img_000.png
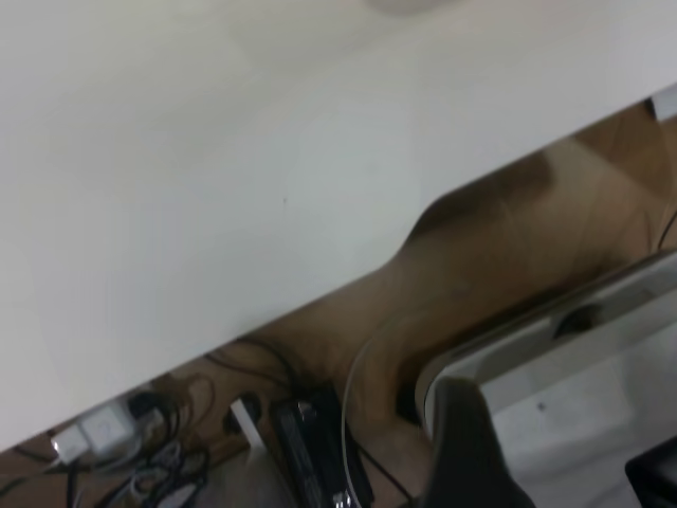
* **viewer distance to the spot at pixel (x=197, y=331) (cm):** 41.5
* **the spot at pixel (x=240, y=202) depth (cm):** 41.7
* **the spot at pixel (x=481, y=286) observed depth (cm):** 121.3
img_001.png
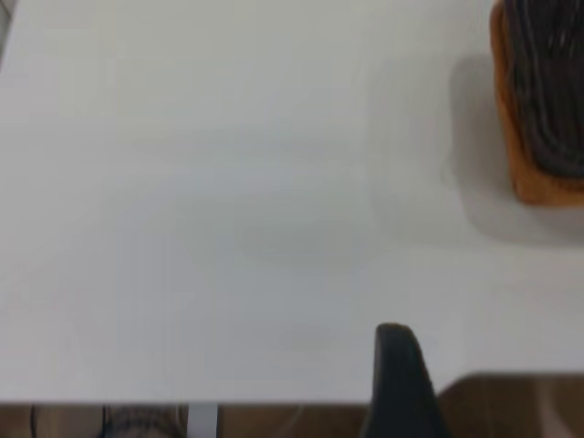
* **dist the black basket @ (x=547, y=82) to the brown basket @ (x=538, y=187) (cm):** 8.6
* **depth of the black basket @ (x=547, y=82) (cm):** 46.1
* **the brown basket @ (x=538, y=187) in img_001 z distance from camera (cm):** 47.5
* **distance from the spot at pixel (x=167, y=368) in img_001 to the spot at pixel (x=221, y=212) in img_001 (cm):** 14.8
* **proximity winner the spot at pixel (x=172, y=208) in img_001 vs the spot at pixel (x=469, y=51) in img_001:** spot at pixel (x=172, y=208) in img_001
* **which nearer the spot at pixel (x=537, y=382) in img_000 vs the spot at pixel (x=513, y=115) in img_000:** spot at pixel (x=513, y=115) in img_000
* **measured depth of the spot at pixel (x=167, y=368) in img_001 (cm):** 46.3
